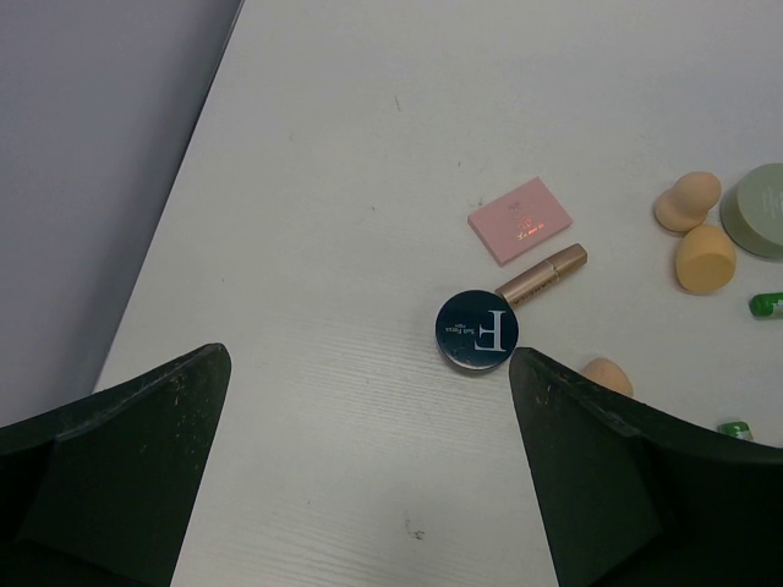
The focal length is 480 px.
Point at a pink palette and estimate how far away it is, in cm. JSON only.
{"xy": [521, 220], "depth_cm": 40.7}
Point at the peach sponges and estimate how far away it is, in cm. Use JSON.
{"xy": [686, 202], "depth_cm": 37.1}
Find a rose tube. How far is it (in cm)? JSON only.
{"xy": [542, 273], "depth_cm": 38.1}
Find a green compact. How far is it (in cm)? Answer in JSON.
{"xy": [762, 208], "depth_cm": 37.4}
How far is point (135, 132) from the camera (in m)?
0.428
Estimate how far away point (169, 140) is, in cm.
47.0
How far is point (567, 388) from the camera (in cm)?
10.7
